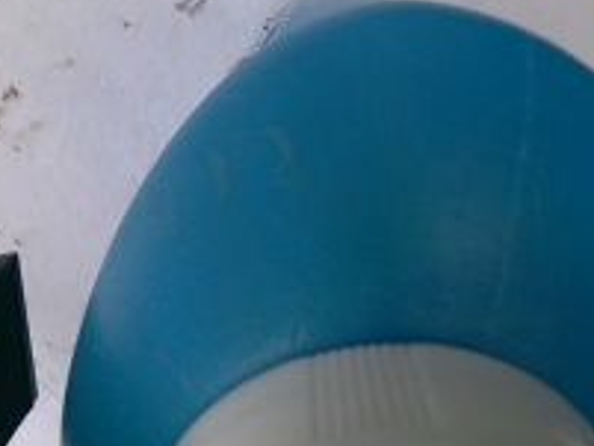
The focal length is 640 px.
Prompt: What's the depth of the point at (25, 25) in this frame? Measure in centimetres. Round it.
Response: 20 centimetres, roughly.

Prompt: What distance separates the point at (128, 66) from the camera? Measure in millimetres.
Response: It's about 209 millimetres away.

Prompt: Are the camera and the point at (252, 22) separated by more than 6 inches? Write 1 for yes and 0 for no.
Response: 1

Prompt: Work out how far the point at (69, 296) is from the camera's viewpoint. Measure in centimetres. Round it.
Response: The camera is 23 centimetres from the point at (69, 296).

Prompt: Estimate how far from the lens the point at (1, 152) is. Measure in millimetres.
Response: I'd say 216 millimetres.

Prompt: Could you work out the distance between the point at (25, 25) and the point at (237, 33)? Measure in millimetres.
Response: Somewhere around 67 millimetres.

